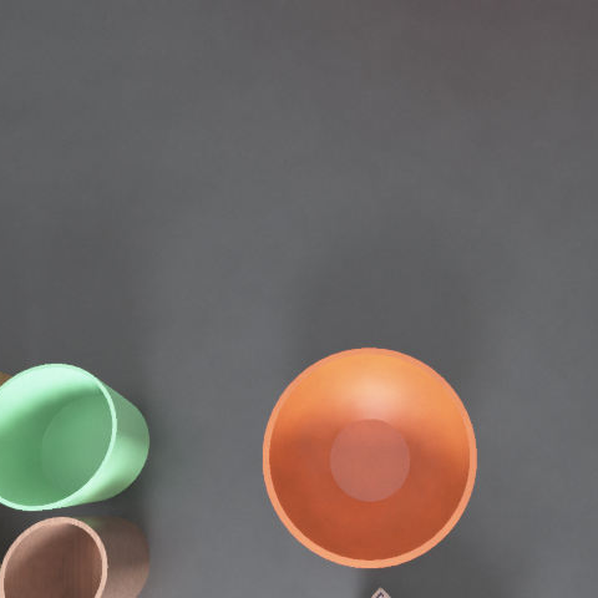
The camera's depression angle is 70 deg.
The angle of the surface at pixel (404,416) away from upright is 47 deg.
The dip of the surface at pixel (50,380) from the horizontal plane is 86 deg.
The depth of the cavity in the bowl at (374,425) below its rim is 2 inches.
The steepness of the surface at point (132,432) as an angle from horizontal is 85 deg.
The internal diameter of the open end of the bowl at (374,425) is 5 inches.
